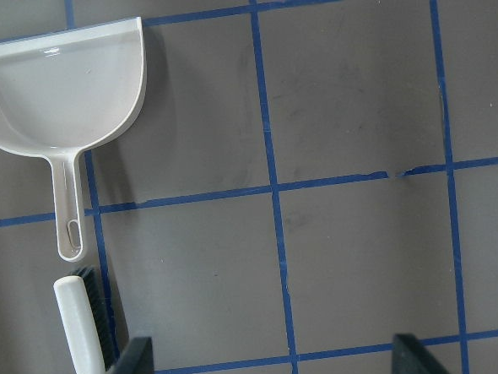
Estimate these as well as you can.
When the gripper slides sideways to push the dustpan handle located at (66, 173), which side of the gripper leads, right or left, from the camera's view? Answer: left
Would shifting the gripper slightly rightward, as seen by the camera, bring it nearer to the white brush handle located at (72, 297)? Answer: no
